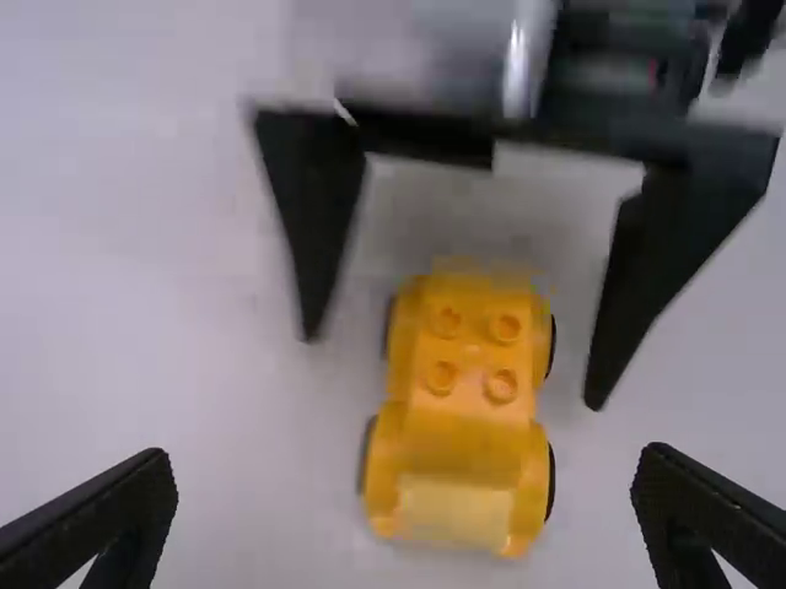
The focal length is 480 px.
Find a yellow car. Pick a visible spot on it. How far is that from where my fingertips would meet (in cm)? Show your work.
Where the fingertips would meet: at (405, 473), depth ≈ 9.5 cm
Yellow car: at (459, 465), depth ≈ 12.3 cm
Forward = object depth - fingertip depth = 12.3 - 9.5 = 2.8 cm
Right of the fingertips ≈ 1.4 cm
Down from the fingertips ≈ 0.8 cm
Distance = sqrt(forward^2 + right^2 + down^2) = sqrt(2.8^2 + 1.4^2 + 0.8^2) = 3.2 cm
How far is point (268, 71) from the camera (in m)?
0.257
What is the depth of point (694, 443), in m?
0.169
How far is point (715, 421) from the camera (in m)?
0.172
